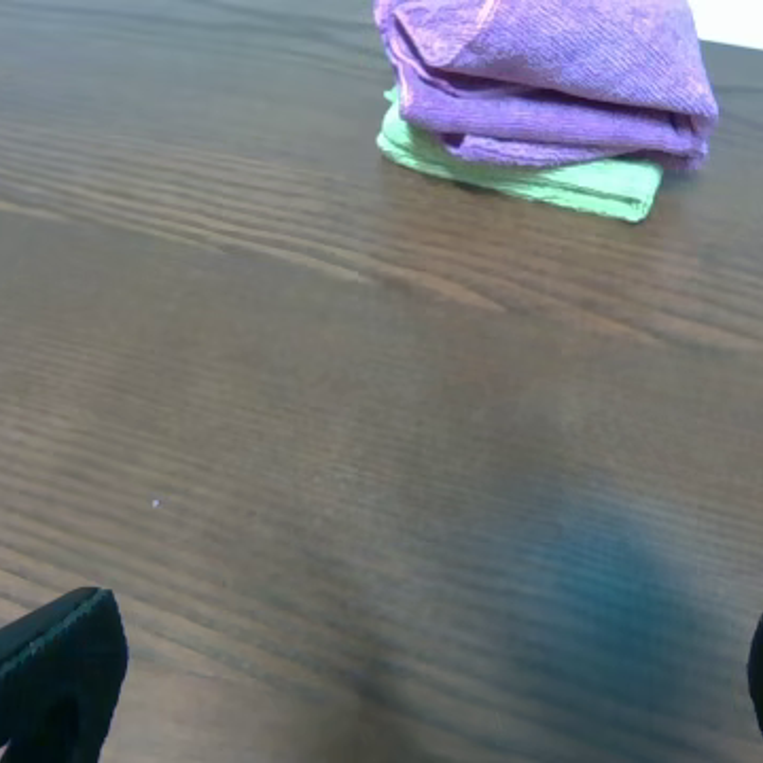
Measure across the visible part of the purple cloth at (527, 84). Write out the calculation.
Physical span ≈ 14.4 cm
Edges: (399, 84), (708, 84)
Span in the image = 708 - 399 = 309 px
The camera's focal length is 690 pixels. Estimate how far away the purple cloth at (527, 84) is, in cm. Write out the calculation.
Depth = focal length * physical span / span in the image = 690 * 14.4 / 309 = 32.2 cm
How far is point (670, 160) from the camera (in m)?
0.37
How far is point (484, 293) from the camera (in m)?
0.32
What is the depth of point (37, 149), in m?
0.37
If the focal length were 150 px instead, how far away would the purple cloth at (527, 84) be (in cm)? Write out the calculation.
Depth = focal length * physical span / span in the image = 150 * 14.4 / 309 = 7.0 cm
